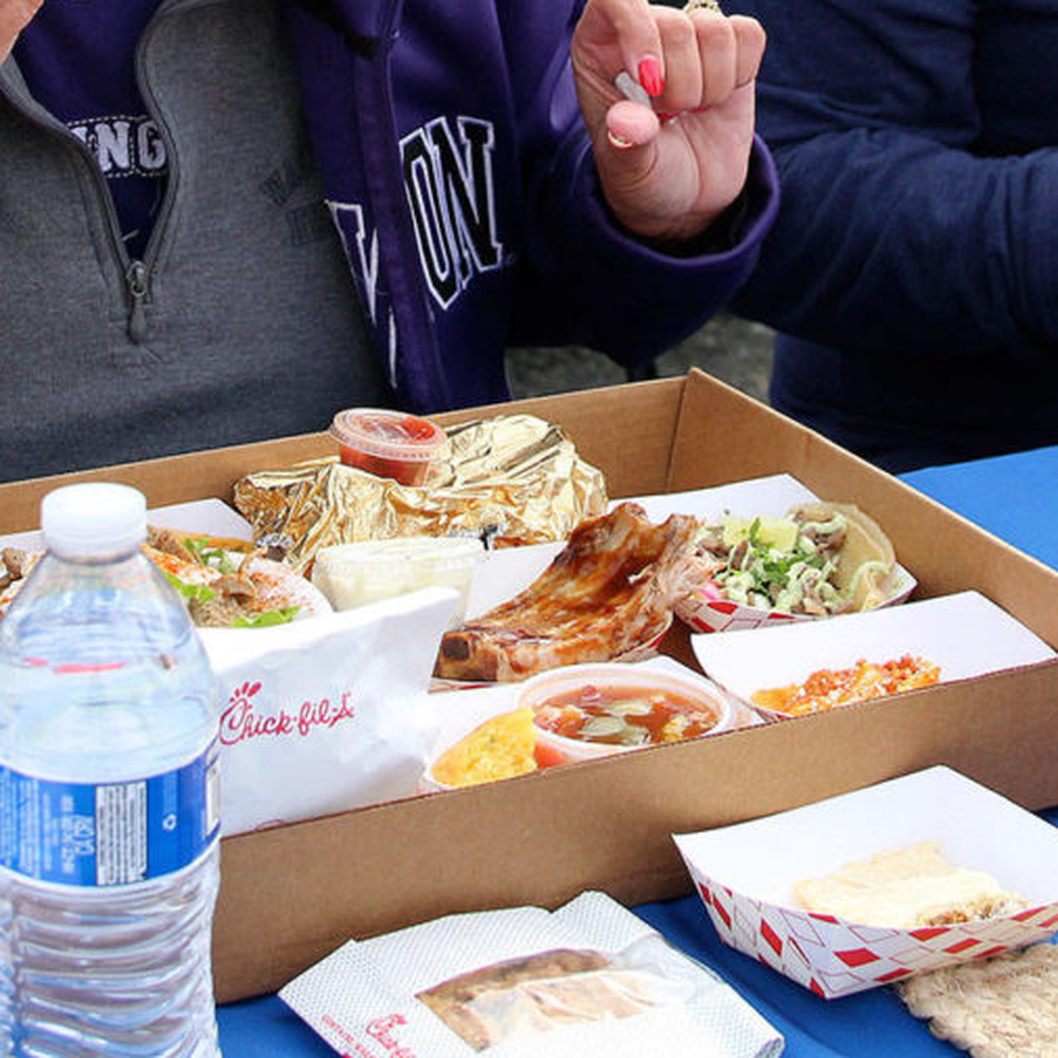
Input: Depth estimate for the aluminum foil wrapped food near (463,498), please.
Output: Roughly 1.32 meters.
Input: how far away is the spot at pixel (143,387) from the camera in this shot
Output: Roughly 1.42 meters.
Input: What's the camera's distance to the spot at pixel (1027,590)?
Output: Roughly 1.25 meters.
